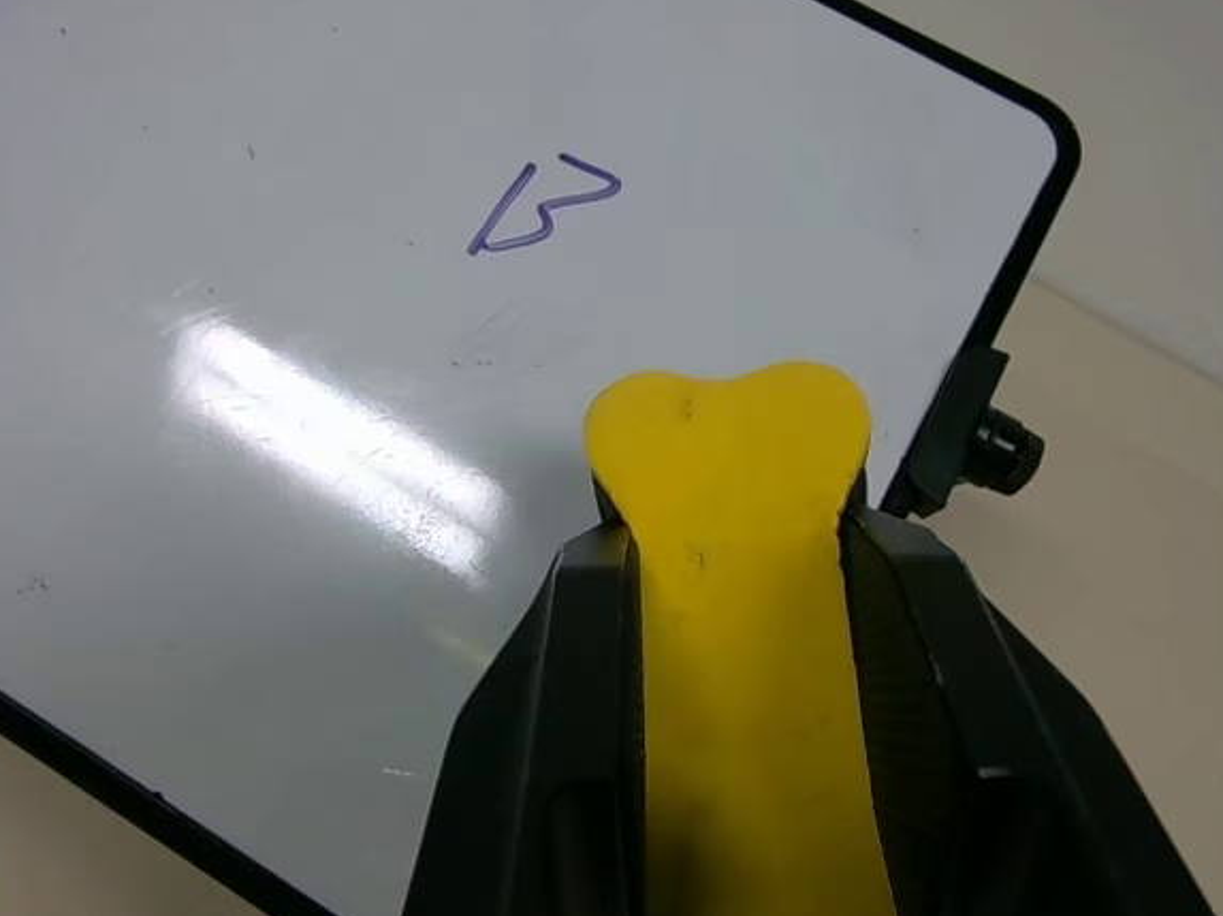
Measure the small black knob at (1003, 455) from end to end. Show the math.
Real size ≈ 1.4 cm
Edges: (987, 488), (1019, 423)
Size in the image = √((1019 − 987)² + (488 − 423)²) = 72 px
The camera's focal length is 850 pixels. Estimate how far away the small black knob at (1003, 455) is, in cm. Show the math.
Distance from the camera = focal length × real size / size in the image = 850 × 1.4 / 72 = 16.5 cm
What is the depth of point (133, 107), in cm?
16.2
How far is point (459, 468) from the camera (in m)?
0.145
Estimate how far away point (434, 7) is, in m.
0.178
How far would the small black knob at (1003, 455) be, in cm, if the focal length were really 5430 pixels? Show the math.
Distance from the camera = focal length × real size / size in the image = 5430 × 1.4 / 72 = 105.6 cm
